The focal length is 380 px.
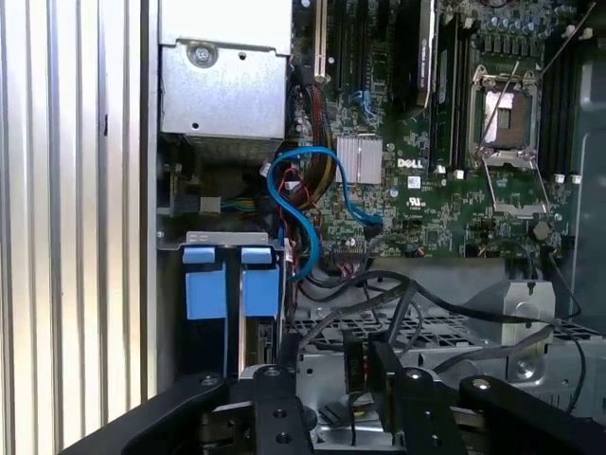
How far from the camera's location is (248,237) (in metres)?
0.207

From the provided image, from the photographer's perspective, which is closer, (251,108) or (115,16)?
(251,108)

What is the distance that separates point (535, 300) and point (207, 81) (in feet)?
0.985

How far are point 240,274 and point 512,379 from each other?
0.252 metres

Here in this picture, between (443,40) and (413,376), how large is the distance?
335 millimetres

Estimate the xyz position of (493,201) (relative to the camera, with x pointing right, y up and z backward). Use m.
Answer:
(0.179, 0.029, -0.349)

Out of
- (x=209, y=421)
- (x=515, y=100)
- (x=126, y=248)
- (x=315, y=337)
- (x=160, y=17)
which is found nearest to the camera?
(x=209, y=421)

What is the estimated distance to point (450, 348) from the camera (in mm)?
298

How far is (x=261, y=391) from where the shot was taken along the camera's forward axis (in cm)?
10.1

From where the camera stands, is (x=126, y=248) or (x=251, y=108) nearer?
(x=251, y=108)

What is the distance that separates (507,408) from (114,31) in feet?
1.274

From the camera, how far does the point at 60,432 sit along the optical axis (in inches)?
13.22

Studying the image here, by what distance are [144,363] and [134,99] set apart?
244mm

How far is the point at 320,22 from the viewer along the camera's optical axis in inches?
12.79

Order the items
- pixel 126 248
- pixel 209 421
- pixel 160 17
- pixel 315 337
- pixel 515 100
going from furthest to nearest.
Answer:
pixel 515 100
pixel 126 248
pixel 315 337
pixel 160 17
pixel 209 421

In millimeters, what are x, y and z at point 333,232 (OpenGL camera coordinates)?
(30, 0, -355)

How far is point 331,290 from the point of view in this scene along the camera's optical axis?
0.364 meters

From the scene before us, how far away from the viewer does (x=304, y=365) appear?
0.277 meters

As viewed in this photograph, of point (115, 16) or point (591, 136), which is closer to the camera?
point (115, 16)

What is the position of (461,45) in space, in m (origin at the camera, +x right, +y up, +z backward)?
(0.151, 0.177, -0.353)

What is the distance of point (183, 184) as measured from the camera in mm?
226

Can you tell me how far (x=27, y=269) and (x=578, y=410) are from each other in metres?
0.493

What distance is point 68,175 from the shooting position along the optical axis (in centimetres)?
32.6
